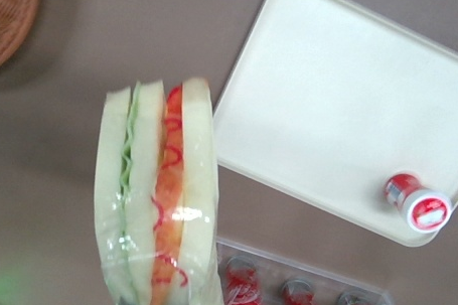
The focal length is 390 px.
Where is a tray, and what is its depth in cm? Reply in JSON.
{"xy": [335, 100], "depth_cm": 53.5}
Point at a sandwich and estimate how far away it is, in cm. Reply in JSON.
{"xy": [156, 201], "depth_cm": 15.4}
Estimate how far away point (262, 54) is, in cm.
52.3
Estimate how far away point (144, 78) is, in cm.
54.3
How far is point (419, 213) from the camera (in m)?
0.493
